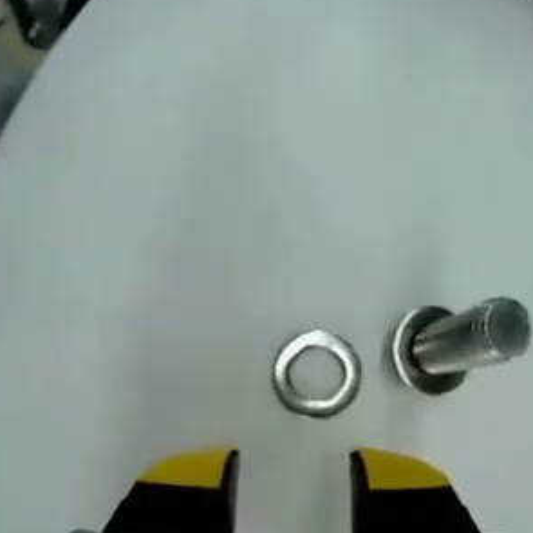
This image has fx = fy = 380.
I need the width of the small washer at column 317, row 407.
0.035 m

